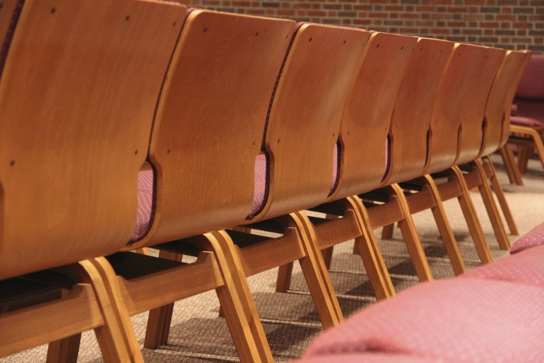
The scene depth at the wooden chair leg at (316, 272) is 3.35 m.
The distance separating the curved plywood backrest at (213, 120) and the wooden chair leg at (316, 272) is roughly 0.76 m.
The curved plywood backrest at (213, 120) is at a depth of 2.74 m.
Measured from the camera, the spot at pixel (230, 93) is 2.75 m away.
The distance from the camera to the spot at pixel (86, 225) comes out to 2.46 m.
